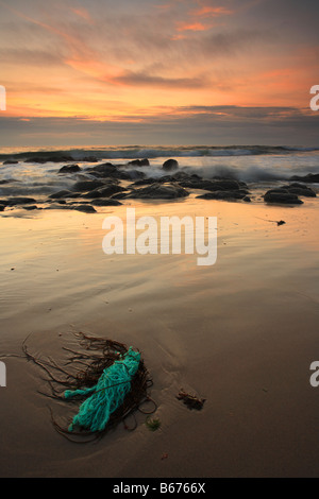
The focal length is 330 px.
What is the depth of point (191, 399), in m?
1.924
